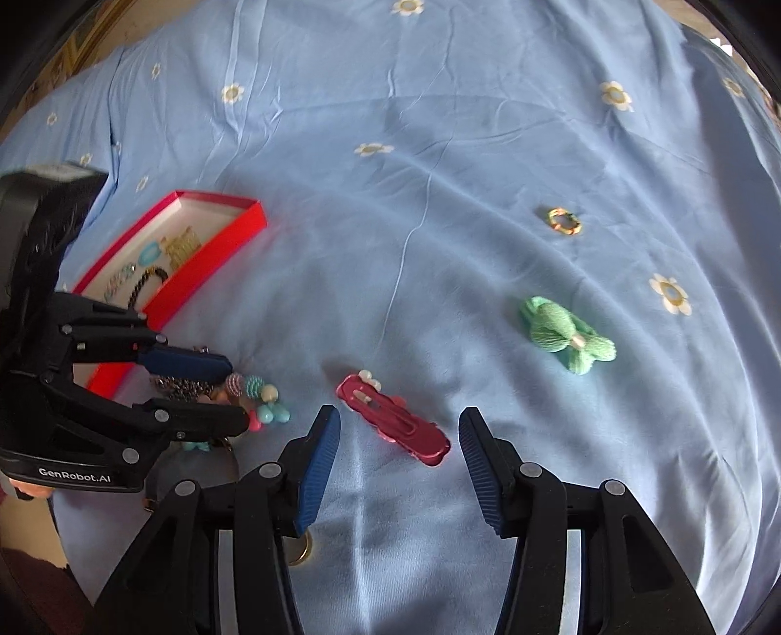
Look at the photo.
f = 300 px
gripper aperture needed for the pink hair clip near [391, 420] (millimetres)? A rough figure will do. About 19 millimetres
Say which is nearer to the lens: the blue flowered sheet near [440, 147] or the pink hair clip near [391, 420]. The pink hair clip
